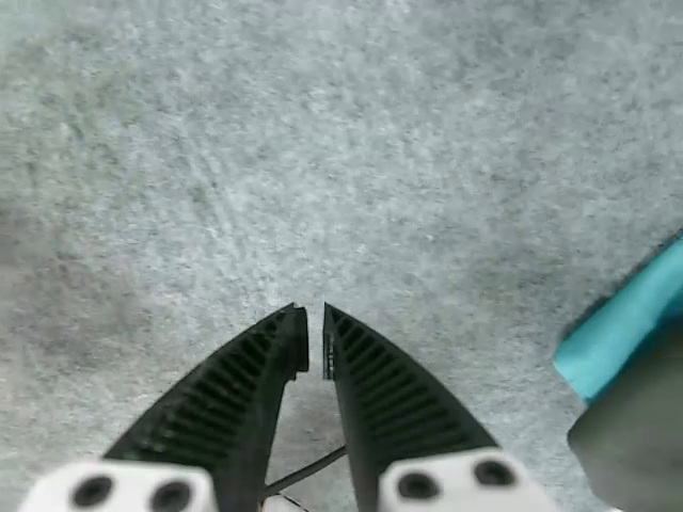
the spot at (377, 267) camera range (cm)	21
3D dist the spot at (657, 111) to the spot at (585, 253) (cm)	6
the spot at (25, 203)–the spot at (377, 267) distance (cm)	16
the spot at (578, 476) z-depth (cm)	26
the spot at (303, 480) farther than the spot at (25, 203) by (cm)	6
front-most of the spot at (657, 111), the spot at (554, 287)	spot at (657, 111)
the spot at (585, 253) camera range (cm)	21
